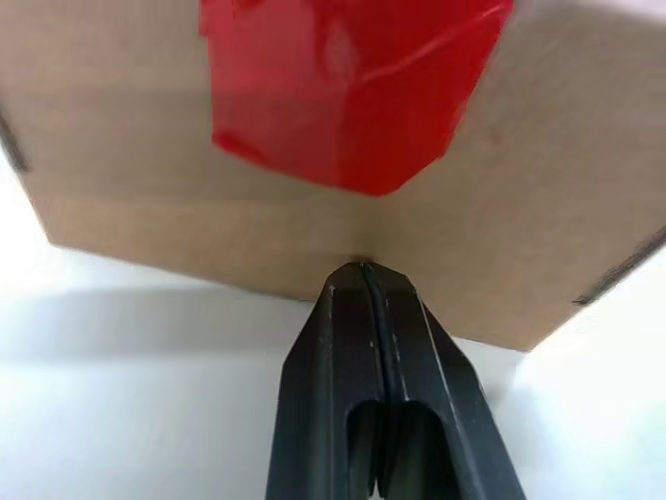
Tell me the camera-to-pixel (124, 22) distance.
Its depth is about 6.1 cm.

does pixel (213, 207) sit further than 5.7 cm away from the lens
yes

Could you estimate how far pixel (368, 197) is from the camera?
I'd say 7.9 cm.

